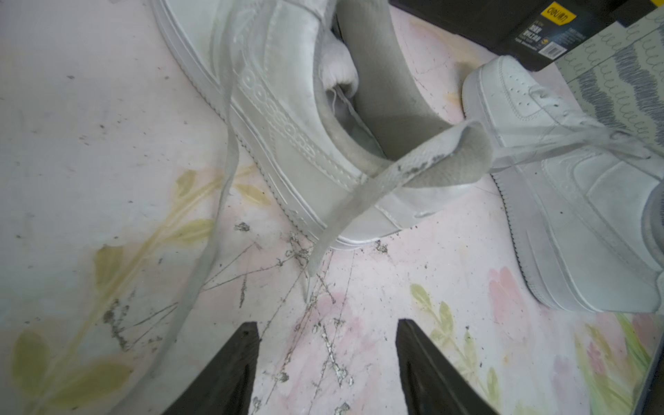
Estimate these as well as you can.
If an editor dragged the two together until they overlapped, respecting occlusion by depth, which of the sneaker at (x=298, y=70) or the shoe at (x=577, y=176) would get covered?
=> the shoe
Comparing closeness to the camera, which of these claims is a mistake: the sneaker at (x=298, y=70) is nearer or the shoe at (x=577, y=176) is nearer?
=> the shoe is nearer
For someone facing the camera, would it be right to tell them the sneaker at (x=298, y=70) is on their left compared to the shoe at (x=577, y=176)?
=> no
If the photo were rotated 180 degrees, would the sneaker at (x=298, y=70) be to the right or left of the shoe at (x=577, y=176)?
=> right
